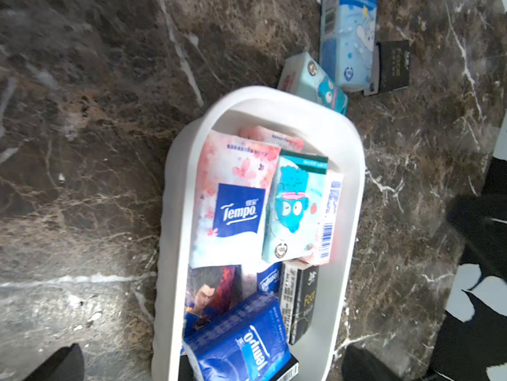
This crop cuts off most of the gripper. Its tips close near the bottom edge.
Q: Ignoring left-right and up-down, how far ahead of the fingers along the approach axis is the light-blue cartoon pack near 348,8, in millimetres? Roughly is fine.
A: 213 mm.
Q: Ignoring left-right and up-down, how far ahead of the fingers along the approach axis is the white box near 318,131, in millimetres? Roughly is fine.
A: 142 mm.
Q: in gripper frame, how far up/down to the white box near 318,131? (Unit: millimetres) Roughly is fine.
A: Up 52 mm.
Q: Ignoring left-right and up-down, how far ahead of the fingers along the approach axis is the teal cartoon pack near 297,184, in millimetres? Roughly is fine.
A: 100 mm.
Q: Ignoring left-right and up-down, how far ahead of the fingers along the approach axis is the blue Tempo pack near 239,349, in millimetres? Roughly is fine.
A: 55 mm.
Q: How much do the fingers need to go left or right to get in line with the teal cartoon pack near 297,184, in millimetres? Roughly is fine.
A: Right 53 mm.
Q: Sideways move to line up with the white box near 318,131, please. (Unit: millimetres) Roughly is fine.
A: Right 77 mm.
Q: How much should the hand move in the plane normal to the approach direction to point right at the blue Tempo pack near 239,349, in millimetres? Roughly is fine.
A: Right 14 mm and down 67 mm.
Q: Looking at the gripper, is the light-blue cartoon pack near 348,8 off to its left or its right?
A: Right.
